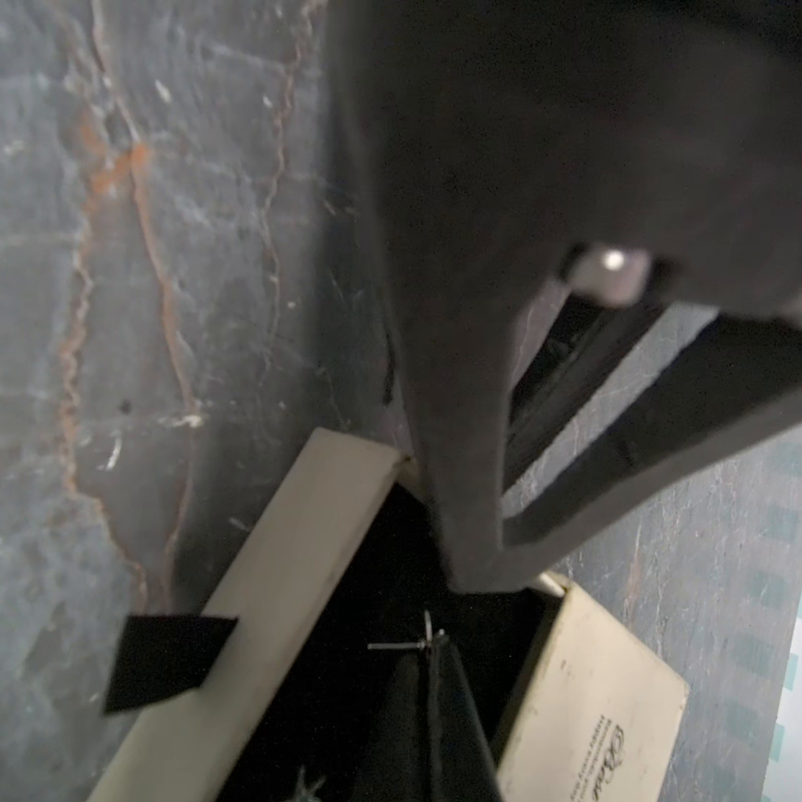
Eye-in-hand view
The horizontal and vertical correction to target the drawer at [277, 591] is 0.02 m to the left and 0.03 m up.
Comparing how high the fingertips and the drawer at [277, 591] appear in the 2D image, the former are lower.
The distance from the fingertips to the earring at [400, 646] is 0.01 m.
